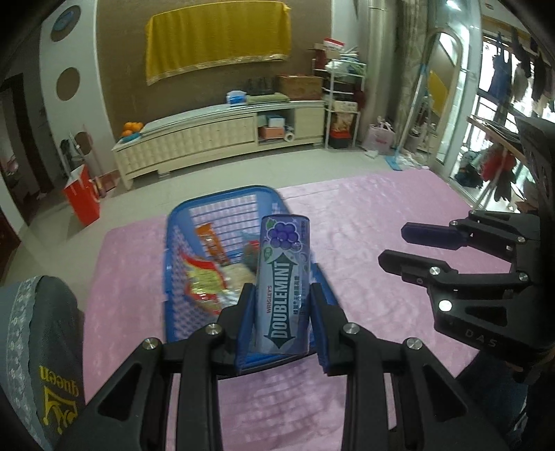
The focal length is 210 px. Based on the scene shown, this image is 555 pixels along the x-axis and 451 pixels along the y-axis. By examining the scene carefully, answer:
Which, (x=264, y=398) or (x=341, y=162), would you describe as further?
(x=341, y=162)

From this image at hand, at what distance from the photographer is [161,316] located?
0.286m

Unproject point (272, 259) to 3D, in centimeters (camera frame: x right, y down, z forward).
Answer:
(-0.4, 1.4, 10.8)

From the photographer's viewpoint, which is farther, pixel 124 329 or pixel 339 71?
pixel 339 71

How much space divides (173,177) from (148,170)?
0.207 m

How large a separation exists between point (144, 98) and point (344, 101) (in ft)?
5.285

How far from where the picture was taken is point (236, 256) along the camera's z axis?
371 millimetres

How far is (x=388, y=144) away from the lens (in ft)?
5.278

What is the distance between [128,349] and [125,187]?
1.596 metres

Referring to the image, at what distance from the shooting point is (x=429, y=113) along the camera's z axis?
1761 mm

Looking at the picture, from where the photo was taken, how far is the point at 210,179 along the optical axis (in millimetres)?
1355

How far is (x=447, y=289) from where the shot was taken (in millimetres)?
83

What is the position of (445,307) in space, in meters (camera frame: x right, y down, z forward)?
(0.081, 0.037, 0.076)

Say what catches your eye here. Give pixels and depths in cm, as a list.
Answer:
- pink cloth (364, 226): 43.4 cm
- purple Doublemint gum box (285, 278): 10.3 cm
- blue basket (222, 200): 31.7 cm

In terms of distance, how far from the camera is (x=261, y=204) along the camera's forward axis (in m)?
0.344

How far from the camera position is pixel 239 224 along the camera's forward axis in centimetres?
35.3

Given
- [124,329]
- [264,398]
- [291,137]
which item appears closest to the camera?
[264,398]

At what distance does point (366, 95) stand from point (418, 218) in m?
1.552
